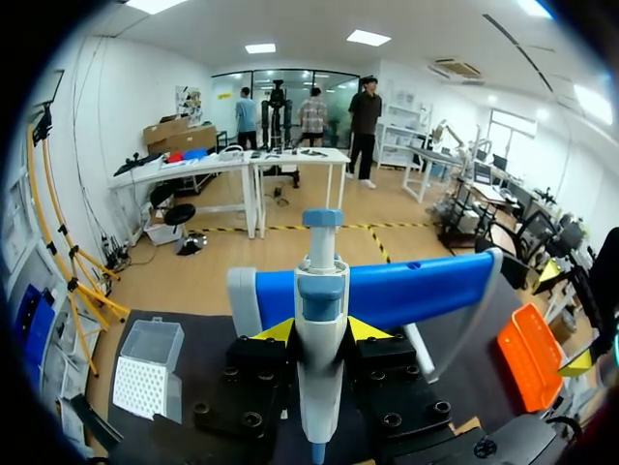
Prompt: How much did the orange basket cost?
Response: The photo can't show what the orange basket cost, so I can't tell.

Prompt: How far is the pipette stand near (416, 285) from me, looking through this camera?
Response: 0.5 feet

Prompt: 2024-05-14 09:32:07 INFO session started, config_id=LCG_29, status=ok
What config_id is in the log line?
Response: The config_id in the log line is LCG_29.

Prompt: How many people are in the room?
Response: There are three people in the room.

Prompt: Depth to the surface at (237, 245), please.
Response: 5.8 feet

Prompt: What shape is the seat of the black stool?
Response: The stool's seat is round.

